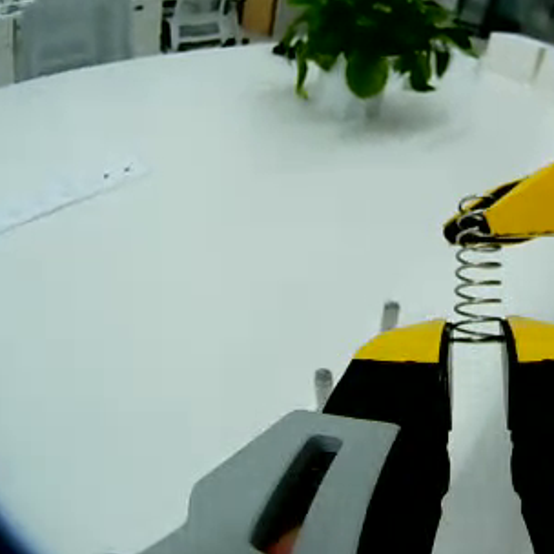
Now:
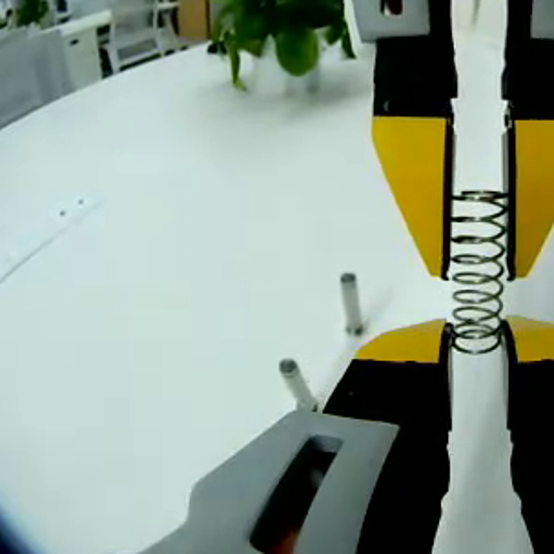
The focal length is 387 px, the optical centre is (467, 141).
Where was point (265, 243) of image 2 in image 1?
[309, 254]
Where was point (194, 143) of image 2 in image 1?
[250, 140]
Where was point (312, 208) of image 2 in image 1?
[359, 230]
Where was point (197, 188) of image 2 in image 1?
[248, 186]
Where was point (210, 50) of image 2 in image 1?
[276, 50]
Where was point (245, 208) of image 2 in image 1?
[293, 216]
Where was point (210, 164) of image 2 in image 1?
[264, 166]
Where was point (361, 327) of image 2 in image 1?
hidden
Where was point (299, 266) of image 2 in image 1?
[339, 283]
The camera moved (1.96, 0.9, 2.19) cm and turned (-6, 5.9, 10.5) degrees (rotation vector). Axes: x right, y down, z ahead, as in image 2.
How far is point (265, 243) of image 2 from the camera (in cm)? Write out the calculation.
Match in image 1: (309, 254)
Lens distortion: too large to triangulate
Depth by eye: about 33.3 cm
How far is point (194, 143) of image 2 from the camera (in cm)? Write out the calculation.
Match in image 1: (250, 140)
Lens distortion: too large to triangulate
Depth by eye: about 47.8 cm
